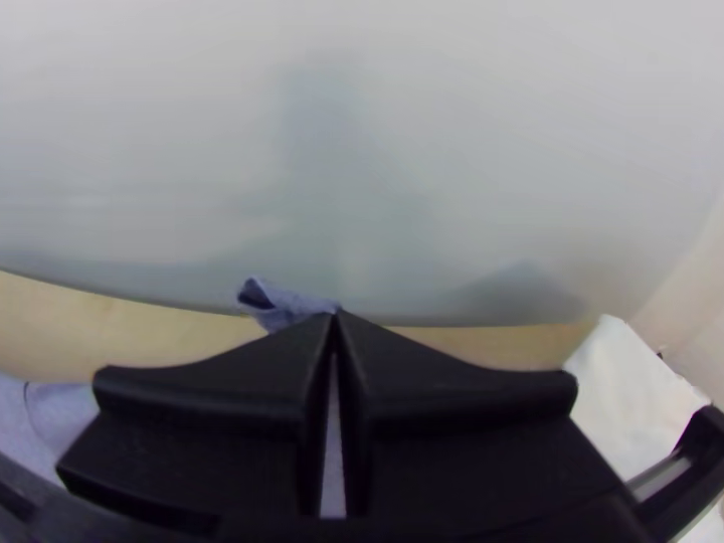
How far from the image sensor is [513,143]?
257mm

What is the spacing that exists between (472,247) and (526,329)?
0.382 ft

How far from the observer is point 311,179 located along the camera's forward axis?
0.271 meters

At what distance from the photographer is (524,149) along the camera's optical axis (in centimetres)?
26.2

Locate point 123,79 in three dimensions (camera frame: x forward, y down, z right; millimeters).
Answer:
(180, -137, -176)

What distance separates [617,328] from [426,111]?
228 millimetres

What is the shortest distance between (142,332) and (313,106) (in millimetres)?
268

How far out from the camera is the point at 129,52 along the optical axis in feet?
0.541

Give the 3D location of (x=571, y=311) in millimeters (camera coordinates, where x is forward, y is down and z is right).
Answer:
(493, 74, 345)

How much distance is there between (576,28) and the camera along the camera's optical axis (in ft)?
0.575

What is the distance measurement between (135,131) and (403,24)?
0.717 feet

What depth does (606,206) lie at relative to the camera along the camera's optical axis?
323 mm

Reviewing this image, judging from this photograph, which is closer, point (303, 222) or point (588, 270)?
point (303, 222)

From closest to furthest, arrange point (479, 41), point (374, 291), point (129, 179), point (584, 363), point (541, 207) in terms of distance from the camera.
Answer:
point (479, 41) → point (584, 363) → point (129, 179) → point (541, 207) → point (374, 291)

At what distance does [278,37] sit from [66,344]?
1.162ft

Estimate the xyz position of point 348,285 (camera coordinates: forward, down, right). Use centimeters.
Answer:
(37.6, 1.5, -1.5)

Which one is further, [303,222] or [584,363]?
[303,222]

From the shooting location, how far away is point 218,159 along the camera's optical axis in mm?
246

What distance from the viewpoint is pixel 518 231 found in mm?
338

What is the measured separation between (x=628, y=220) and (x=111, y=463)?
19.55 inches

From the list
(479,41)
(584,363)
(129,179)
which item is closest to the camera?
(479,41)

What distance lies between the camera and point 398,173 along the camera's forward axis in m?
0.273

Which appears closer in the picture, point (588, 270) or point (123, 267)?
point (123, 267)
